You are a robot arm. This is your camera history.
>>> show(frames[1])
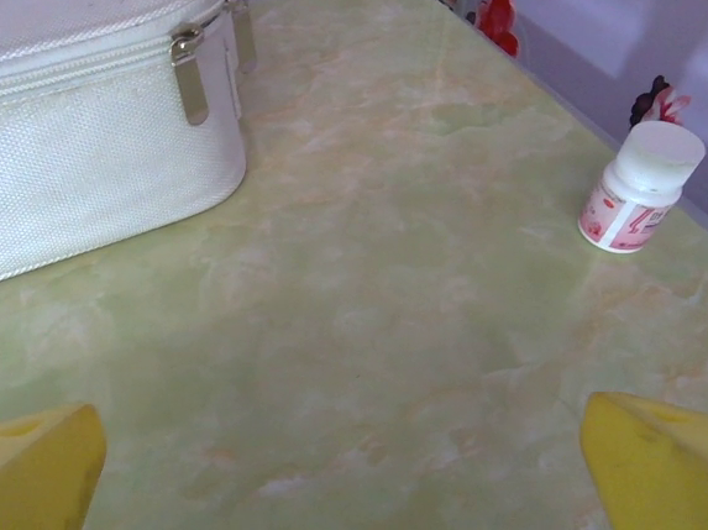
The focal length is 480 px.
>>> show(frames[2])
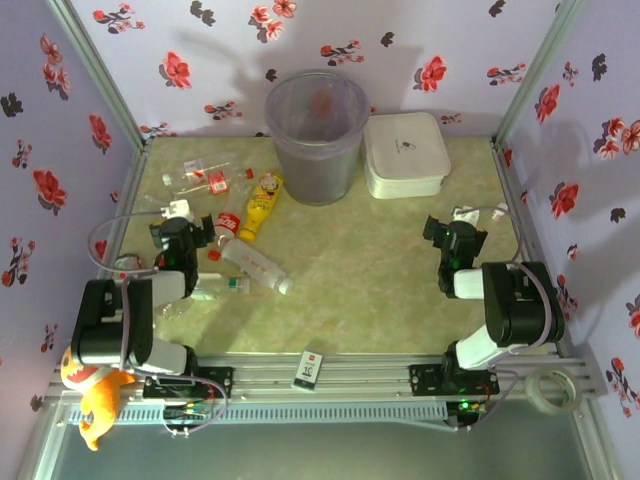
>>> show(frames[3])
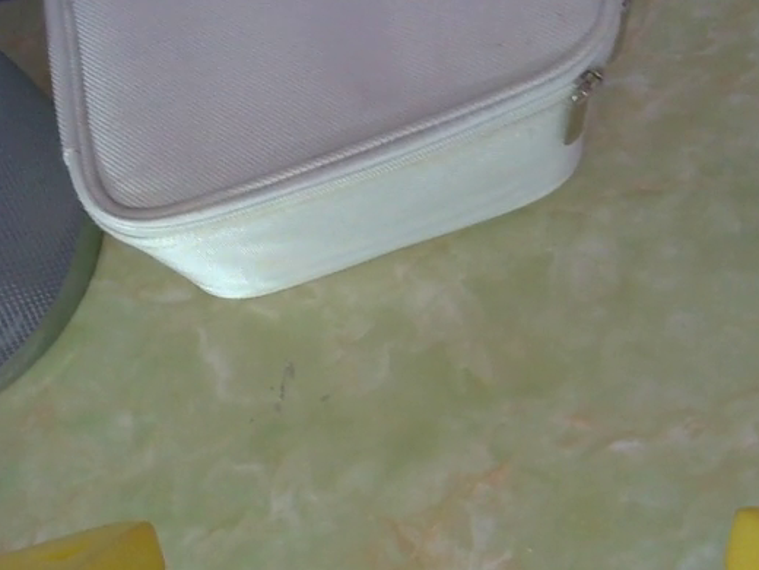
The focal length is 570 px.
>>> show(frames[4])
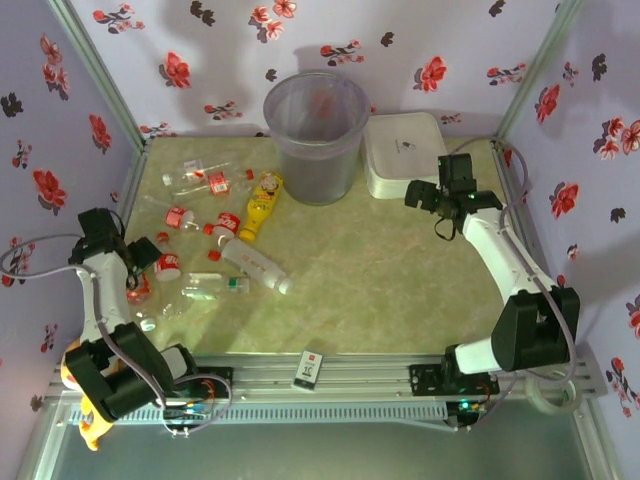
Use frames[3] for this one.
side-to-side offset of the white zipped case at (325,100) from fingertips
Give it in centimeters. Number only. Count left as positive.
4.2
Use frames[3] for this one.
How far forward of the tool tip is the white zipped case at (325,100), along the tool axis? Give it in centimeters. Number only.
15.9
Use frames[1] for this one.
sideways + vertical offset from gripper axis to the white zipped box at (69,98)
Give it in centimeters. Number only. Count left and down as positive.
(9.1, -4.6)
